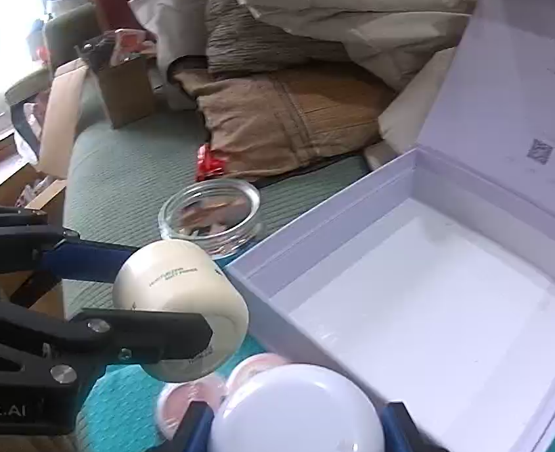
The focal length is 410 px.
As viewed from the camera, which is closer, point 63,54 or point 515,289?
point 515,289

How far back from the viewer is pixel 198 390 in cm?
24.4

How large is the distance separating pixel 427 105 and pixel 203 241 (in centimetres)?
24.9

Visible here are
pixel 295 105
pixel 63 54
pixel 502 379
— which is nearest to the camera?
pixel 502 379

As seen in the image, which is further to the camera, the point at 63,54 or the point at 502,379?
the point at 63,54

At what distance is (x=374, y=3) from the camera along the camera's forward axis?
0.348 metres

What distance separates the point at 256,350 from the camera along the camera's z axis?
10.88 inches

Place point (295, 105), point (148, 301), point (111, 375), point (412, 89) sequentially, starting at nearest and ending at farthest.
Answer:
point (148, 301) < point (111, 375) < point (412, 89) < point (295, 105)

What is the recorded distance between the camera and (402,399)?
230 mm

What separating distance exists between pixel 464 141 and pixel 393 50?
5.37 inches

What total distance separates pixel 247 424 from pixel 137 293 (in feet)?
0.259

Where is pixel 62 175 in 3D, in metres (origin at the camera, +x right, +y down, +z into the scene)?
(-0.420, -0.115, 0.714)

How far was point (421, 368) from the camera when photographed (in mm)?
244

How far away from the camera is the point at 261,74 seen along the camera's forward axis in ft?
1.516

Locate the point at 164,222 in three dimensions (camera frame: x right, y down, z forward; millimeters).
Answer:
(-81, -5, 286)

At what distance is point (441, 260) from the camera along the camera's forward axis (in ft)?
1.039

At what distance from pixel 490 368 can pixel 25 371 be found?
0.874 ft

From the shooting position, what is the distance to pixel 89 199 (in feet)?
1.554

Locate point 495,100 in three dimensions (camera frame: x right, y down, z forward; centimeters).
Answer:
(18.5, -11.7, 30.6)

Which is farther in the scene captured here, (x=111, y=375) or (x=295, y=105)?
(x=295, y=105)

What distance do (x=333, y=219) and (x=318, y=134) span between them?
148 mm

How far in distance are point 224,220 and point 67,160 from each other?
54.1cm

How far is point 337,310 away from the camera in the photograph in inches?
11.39
